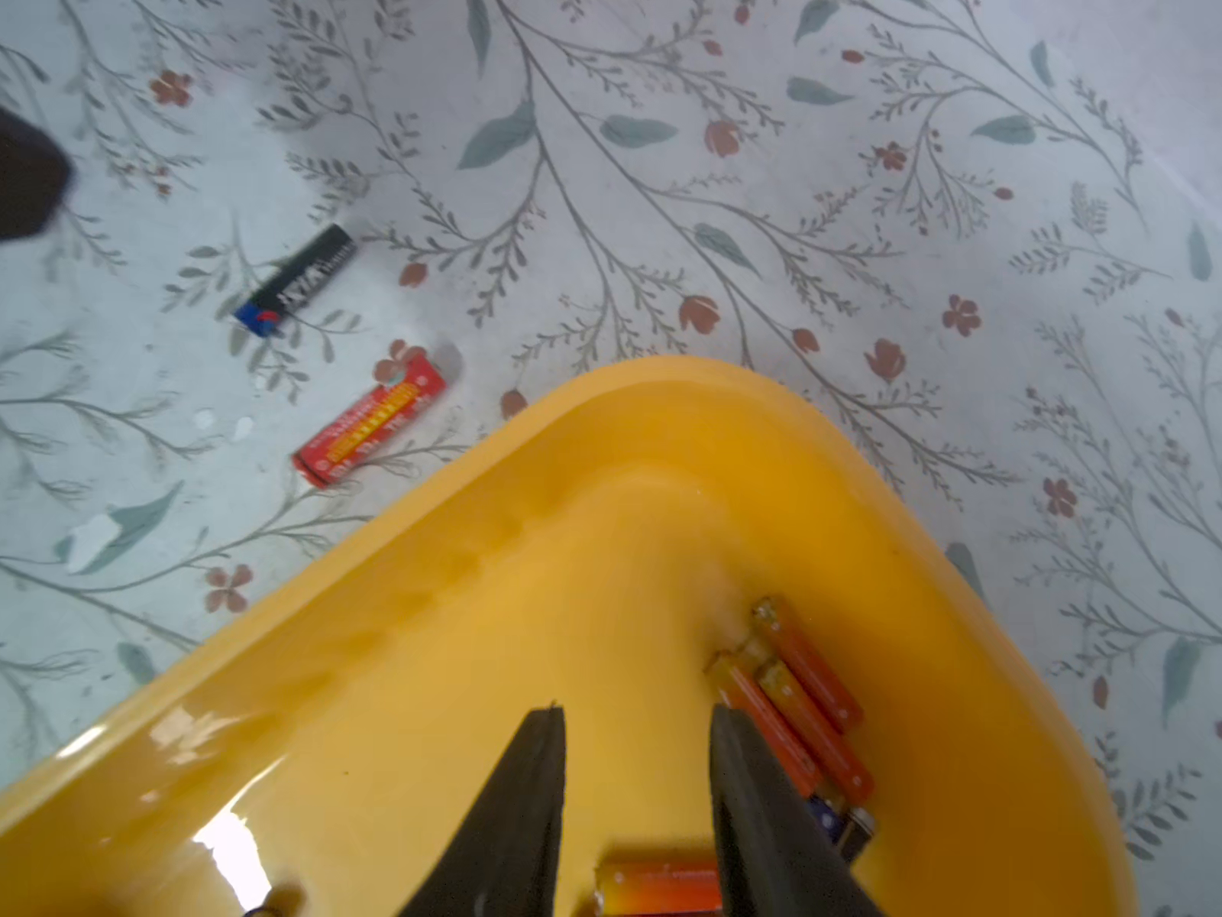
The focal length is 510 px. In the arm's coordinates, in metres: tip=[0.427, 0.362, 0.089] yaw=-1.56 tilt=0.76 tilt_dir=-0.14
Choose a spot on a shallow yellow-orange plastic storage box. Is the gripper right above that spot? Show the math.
Shallow yellow-orange plastic storage box: pixel (558, 578)
Going straight down, the gripper lands at: (609, 689)
Gap right in the picture ≈ -0.017 m
Gap up in the picture ≈ 0.031 m
Picture right, in the arm's axes = (cos(yaw), sin(yaw)) = (cos(-1.56), sin(-1.56)) = (0.011, -1.000)
Picture up, in the arm's axes = (-sin(yaw), cos(yaw)) = (1.000, 0.011)
Move = gap right × picture right + gap up × picture up = -0.017 × (0.011, -1.000) + 0.031 × (1.000, 0.011) = (0.031, 0.017) m
Goal = tip + move = (0.427, 0.362) + (0.031, 0.017) = (0.458, 0.379) m
Length of the move = √(0.031² + 0.017²) = 0.035 m
Lined up (within 0.02 m)? 0.035 ≥ 0.02, so no
